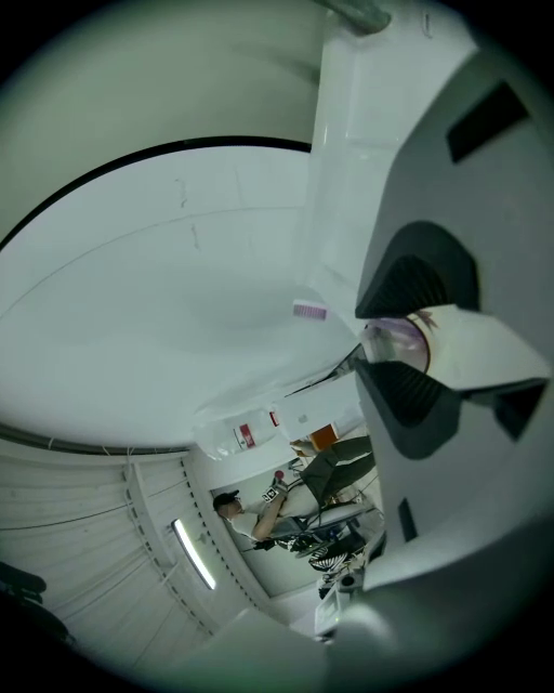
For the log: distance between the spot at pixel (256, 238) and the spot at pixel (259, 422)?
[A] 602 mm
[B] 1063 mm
[B] 1063 mm
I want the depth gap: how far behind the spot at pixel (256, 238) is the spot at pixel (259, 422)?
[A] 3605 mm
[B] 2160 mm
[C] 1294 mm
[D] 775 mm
[D] 775 mm
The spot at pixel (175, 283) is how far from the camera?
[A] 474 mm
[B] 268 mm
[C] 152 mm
[B] 268 mm
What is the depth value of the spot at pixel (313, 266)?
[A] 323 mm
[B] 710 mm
[A] 323 mm
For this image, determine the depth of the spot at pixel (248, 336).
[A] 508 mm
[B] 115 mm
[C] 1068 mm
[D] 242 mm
[A] 508 mm
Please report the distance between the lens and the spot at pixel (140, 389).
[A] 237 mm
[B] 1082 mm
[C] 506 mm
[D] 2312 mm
[C] 506 mm
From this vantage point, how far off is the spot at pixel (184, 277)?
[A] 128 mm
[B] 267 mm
[B] 267 mm
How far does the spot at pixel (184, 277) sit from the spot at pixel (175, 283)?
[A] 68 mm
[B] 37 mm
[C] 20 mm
[C] 20 mm
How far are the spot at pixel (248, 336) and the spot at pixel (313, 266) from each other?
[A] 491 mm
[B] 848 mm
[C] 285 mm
[C] 285 mm
